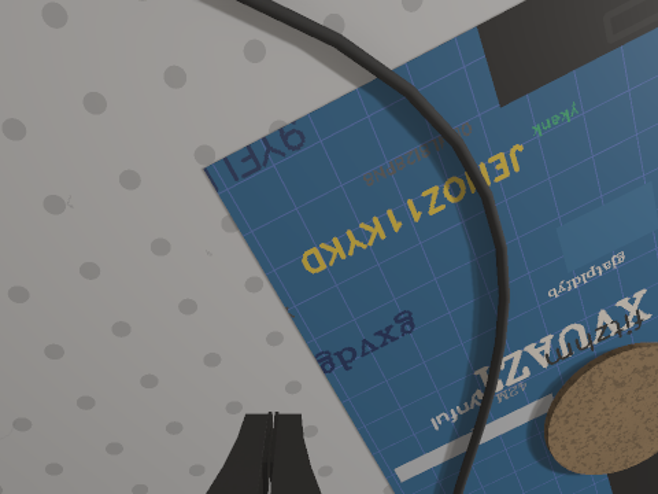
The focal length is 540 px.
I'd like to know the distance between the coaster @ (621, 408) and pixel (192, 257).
25.0 centimetres
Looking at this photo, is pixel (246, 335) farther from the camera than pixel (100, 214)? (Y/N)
Y
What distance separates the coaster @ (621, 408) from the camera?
30.8 centimetres
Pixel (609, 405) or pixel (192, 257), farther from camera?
pixel (609, 405)
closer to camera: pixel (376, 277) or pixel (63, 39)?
pixel (63, 39)
